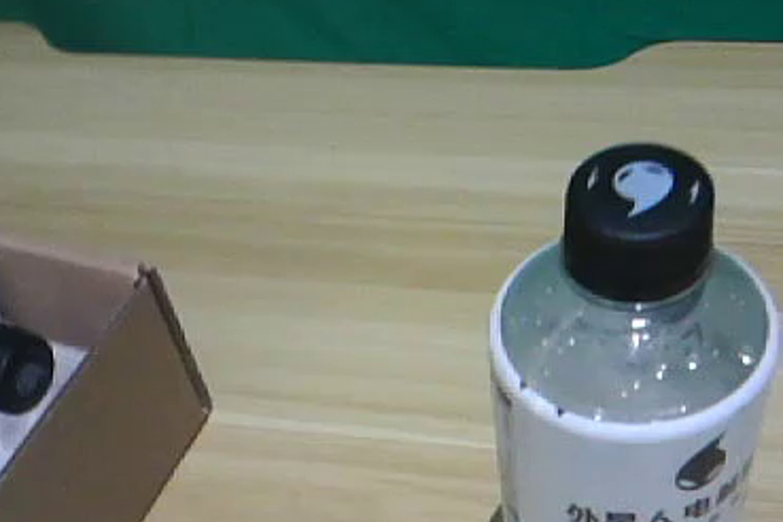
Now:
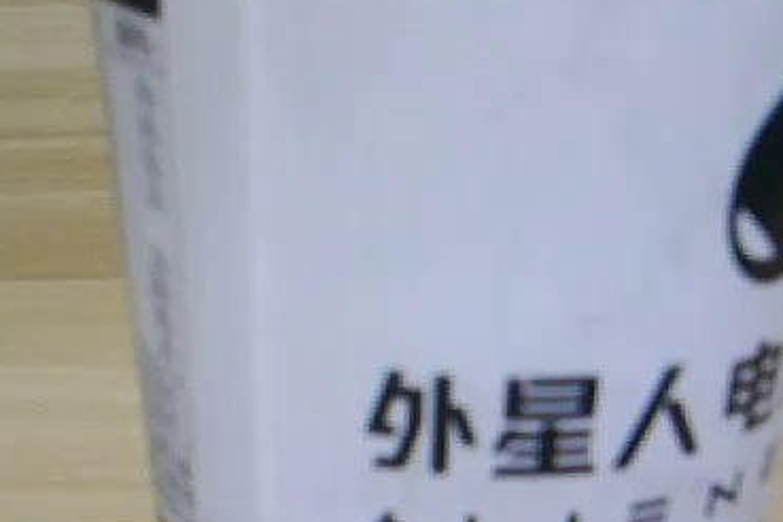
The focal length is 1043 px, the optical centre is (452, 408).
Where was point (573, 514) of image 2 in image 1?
moved
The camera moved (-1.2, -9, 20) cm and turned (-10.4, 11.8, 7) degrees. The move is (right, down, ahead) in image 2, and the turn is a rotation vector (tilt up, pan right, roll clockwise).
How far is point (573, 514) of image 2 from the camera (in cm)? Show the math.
In image 1: it moved, so can't triangulate
Estimated depth ≈ 7.4 cm
